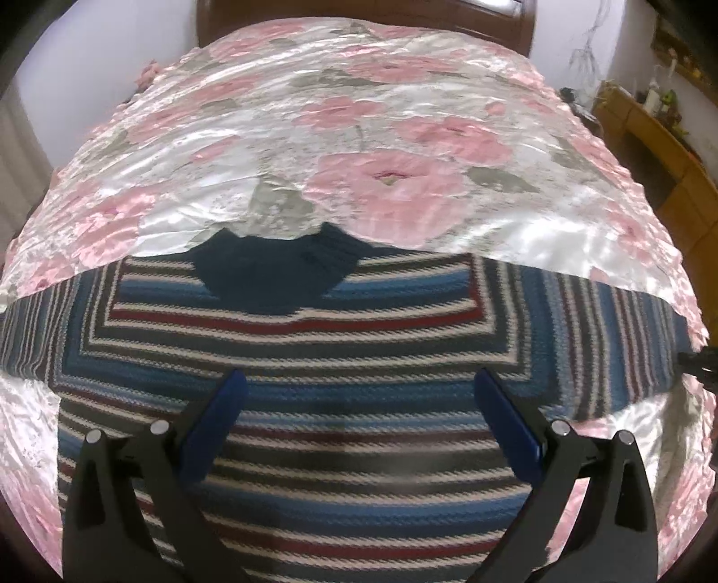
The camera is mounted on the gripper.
Determine the additional camera distance of the solid navy ribbed collar at (273, 273) over the sweater at (359, 425). No need to be exact. Answer: 7 cm
Point (140, 245) is how far from the camera? No need to be exact. Answer: 28 cm
Measured from the camera, is point (576, 421) farther than point (127, 319)? Return a boolean. Answer: false
